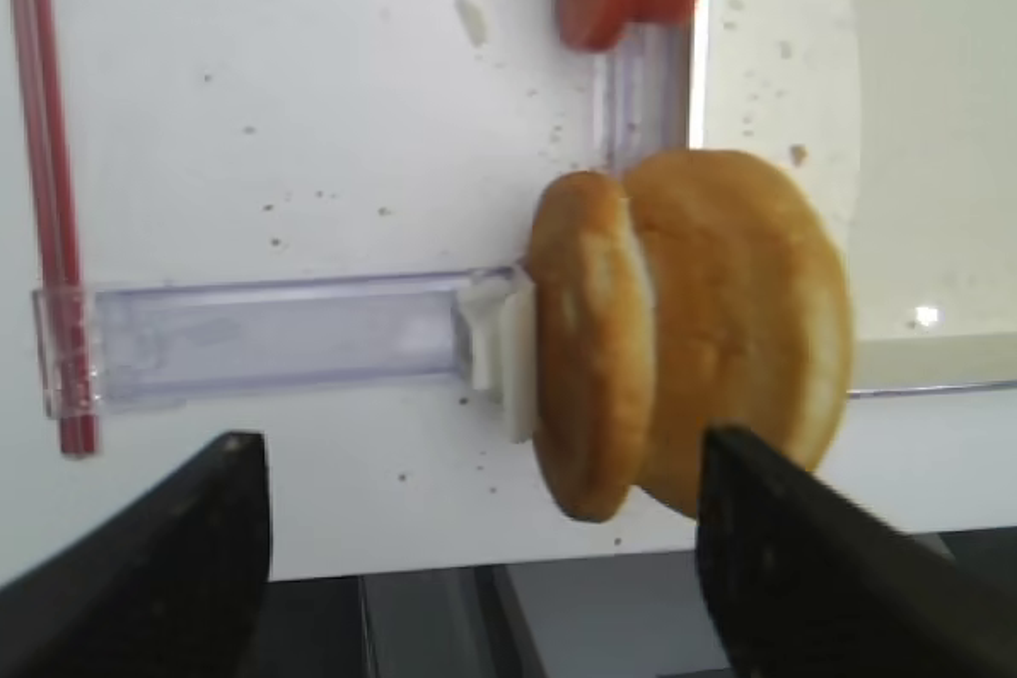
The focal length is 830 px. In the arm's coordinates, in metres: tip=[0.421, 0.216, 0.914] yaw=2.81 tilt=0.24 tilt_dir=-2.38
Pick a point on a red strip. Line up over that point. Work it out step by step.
Red strip: pixel (55, 207)
Going straight down, the gripper lands at: (426, 313)
Gap right in the image ≈ -0.107 m
Gap up in the image ≈ 0.033 m
Image right, in the arm's axes = (cos(yaw), sin(yaw)) = (cos(2.81), sin(2.81)) = (-0.946, 0.326)
Image up, in the arm's axes = (-sin(yaw), cos(yaw)) = (-0.326, -0.946)
Move = gap right × image right + gap up × image up = -0.107 × (-0.946, 0.326) + 0.033 × (-0.326, -0.946) = (0.090, -0.066) m
Target = tip + move = (0.421, 0.216) + (0.090, -0.066) = (0.511, 0.150) m
Length of the move = √(0.090² + (-0.066)²) = 0.112 m
Lined up already (within 0.02 m)? 0.112 ≥ 0.02, so no
